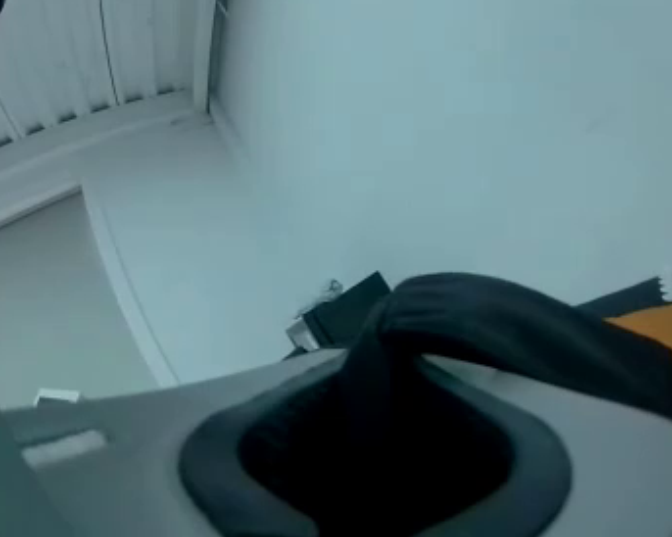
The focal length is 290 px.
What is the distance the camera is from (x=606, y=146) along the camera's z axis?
467mm

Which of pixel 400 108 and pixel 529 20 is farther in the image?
pixel 400 108

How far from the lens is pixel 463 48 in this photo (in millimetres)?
611

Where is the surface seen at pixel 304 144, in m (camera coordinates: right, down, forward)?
(-0.176, -0.633, 1.441)

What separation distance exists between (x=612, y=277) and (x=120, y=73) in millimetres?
2867

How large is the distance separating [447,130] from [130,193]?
6.878 feet

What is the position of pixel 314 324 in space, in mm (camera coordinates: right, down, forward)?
(-92, 235, 1273)

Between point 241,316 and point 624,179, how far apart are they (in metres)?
1.948

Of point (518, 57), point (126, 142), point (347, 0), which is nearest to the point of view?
point (518, 57)

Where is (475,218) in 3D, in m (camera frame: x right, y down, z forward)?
(0.447, -0.151, 0.876)

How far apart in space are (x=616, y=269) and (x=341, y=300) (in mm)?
1045

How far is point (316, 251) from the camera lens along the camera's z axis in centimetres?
188.7

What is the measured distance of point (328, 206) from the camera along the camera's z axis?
153.2 cm

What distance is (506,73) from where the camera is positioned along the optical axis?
56.3cm

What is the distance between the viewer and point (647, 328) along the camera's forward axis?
0.436 metres

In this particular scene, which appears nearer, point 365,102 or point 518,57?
point 518,57

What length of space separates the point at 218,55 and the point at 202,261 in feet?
4.867

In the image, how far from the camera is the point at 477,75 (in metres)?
0.628

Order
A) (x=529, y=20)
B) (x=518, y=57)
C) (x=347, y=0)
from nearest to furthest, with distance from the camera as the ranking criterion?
1. (x=529, y=20)
2. (x=518, y=57)
3. (x=347, y=0)

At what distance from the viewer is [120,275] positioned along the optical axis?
1736 millimetres

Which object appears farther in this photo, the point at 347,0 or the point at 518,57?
the point at 347,0

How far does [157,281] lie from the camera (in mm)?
1797

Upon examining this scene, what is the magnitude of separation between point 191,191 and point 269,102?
0.895 meters
